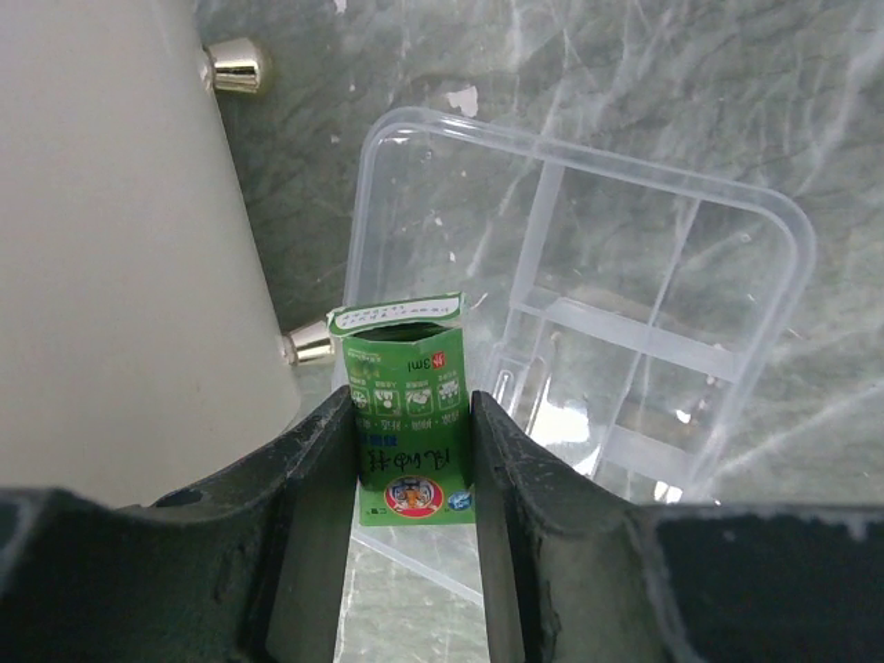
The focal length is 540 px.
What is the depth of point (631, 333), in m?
0.210
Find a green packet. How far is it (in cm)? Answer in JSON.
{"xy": [401, 346], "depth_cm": 12.7}
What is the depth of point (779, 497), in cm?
20.5
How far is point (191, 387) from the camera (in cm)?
15.8
